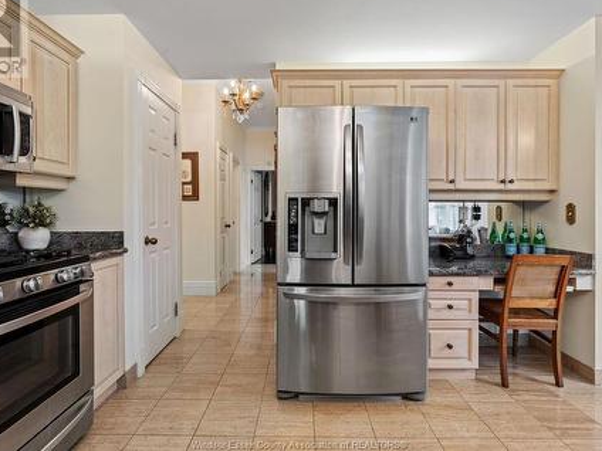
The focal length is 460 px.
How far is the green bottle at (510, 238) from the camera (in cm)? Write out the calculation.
Edge pixels: (509, 221), (511, 256)
Real size ≈ 29.2 cm
Size in the image = sqrt((511 - 509)^2 + (256 - 221)^2) = 35 px
Depth = focal length * real size / size in the image = 460 * 29.2 / 35 = 383.8 cm
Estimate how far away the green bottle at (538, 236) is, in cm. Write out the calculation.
Edge pixels: (539, 223), (539, 254)
Real size ≈ 24.6 cm
Size in the image = 254 - 223 = 31 px
Depth = focal length * real size / size in the image = 460 * 24.6 / 31 = 365.0 cm
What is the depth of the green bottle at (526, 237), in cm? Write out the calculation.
Edge pixels: (525, 224), (524, 254)
Real size ≈ 24.6 cm
Size in the image = sqrt((525 - 524)^2 + (254 - 224)^2) = 30 px
Depth = focal length * real size / size in the image = 460 * 24.6 / 30 = 377.2 cm
